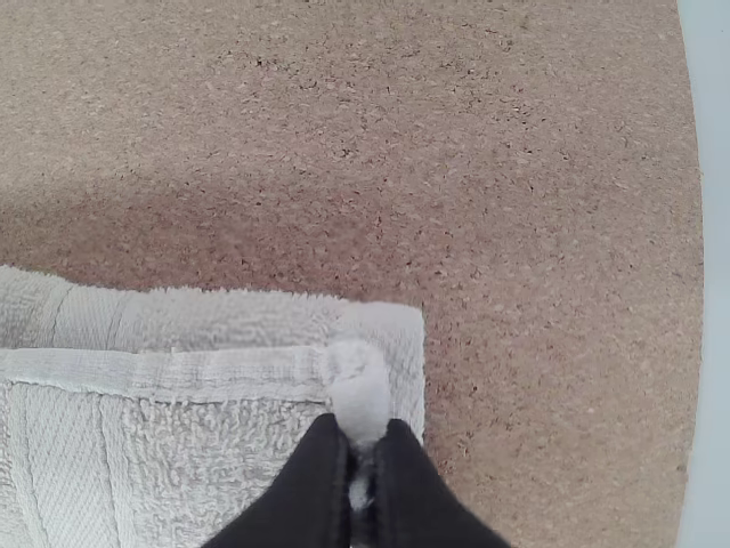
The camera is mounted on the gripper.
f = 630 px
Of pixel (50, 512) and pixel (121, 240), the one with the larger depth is pixel (121, 240).
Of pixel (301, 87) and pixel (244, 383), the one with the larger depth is pixel (301, 87).
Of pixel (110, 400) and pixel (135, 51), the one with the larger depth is pixel (135, 51).
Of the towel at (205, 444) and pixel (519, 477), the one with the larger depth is pixel (519, 477).
